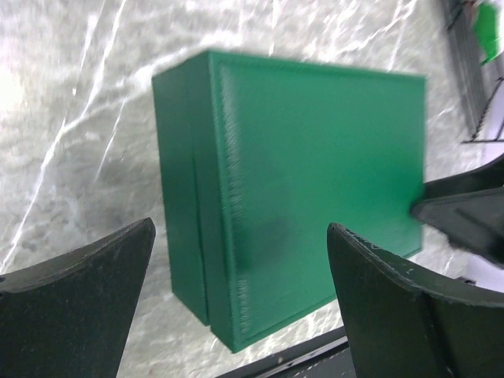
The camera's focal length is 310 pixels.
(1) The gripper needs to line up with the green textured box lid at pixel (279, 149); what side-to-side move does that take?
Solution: Right 0.022 m.
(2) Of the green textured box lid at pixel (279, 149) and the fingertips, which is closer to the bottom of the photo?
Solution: The fingertips.
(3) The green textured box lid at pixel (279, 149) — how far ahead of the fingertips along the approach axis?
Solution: Around 0.053 m.
